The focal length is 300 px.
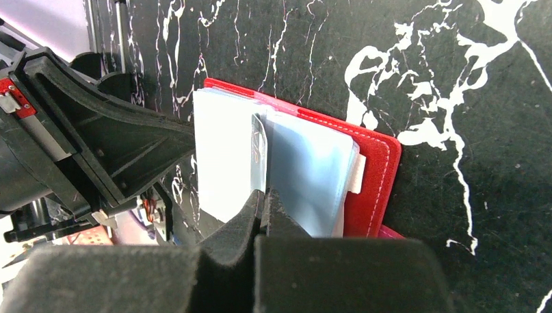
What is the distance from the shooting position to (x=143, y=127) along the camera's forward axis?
207 mm

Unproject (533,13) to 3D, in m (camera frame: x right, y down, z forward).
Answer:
(0.073, -0.040, 0.083)

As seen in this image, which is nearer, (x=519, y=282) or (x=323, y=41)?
(x=519, y=282)

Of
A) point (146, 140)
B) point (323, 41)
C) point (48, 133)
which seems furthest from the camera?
point (146, 140)

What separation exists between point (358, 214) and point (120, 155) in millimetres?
162

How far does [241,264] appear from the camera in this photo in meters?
0.05

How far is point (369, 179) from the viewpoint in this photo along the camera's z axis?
13.3cm

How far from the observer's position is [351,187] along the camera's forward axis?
5.52 inches

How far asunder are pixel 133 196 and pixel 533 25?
0.749 feet

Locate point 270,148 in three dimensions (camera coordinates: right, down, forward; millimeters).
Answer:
(-3, -4, 170)

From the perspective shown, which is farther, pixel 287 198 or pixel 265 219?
pixel 287 198

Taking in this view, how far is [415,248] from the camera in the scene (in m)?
0.03

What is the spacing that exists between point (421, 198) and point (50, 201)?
0.38m

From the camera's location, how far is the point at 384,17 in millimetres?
116

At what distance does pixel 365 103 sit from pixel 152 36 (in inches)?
10.18

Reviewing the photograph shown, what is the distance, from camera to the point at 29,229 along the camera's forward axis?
0.33 metres

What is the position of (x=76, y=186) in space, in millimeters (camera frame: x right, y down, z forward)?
(-120, 18, 178)

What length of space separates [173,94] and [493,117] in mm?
264

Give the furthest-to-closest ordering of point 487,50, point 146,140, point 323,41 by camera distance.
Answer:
point 146,140
point 323,41
point 487,50

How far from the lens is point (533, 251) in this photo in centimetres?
9.3

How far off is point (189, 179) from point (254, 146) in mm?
151

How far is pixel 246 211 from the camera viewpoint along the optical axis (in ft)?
0.36

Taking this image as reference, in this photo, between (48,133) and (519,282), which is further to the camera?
(48,133)
